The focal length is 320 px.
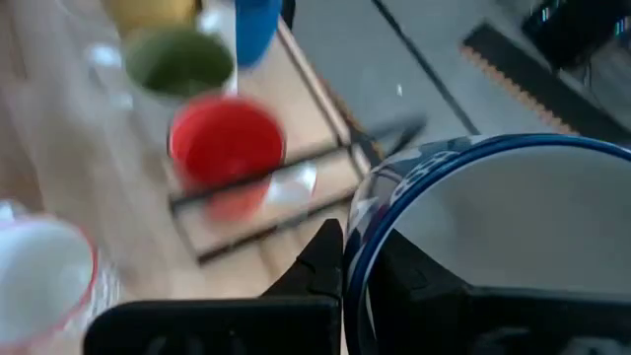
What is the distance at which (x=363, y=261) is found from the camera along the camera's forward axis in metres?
0.074

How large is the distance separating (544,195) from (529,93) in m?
2.462

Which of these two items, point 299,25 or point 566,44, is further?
point 566,44

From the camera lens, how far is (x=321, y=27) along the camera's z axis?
193.1 cm

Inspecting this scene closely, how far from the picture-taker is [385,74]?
1.859 m

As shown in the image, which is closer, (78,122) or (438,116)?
(78,122)

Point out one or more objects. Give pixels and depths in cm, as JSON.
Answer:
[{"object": "blue mug", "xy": [258, 25], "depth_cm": 34.6}, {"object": "red mug", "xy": [228, 143], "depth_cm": 26.9}, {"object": "olive green mug", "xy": [178, 61], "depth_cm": 33.3}]

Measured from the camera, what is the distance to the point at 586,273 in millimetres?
115

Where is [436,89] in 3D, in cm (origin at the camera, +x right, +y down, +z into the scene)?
(69.0, -53.4, 191.2)

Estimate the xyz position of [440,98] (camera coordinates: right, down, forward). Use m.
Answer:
(0.701, -0.473, 1.879)

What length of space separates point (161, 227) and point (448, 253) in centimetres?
31.0

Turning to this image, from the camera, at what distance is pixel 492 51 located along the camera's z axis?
2216 millimetres

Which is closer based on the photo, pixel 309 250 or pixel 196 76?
pixel 309 250

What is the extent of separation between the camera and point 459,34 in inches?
87.12

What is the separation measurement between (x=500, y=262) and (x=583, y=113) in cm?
270.8

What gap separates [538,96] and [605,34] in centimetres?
63.9

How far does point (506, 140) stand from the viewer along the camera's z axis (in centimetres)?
7.9

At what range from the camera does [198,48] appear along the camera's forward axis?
32.4 cm
